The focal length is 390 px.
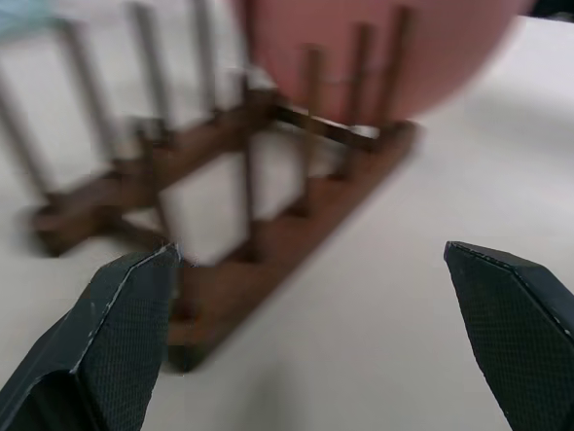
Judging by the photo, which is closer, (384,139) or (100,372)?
(100,372)

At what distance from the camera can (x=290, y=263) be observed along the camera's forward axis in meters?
0.174

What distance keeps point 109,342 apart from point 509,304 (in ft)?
0.244

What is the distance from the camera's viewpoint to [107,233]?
0.198 m

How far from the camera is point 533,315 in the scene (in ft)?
0.222

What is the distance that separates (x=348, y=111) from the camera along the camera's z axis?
0.693 feet

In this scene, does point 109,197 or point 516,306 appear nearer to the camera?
point 516,306

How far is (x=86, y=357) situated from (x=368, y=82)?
0.201 meters

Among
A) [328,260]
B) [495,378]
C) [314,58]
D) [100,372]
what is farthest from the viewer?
[328,260]

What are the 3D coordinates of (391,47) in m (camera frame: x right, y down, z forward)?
(0.053, -0.085, 0.195)

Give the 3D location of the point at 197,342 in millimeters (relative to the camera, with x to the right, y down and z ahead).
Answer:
(-33, 46, 138)

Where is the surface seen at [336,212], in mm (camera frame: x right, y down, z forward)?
(25, -1, 196)

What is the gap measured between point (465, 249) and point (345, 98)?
0.533 feet

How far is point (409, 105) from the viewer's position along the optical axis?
0.225 metres

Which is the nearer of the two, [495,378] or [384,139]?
[495,378]

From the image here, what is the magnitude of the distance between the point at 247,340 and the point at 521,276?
0.111 metres

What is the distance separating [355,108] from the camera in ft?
0.674

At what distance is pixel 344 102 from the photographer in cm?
23.7

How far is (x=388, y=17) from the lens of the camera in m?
0.195

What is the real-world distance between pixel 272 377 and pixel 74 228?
0.398 feet

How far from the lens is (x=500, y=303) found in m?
0.078

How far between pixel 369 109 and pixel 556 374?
0.606ft

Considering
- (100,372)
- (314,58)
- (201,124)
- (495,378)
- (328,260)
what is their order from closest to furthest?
(100,372), (495,378), (314,58), (328,260), (201,124)
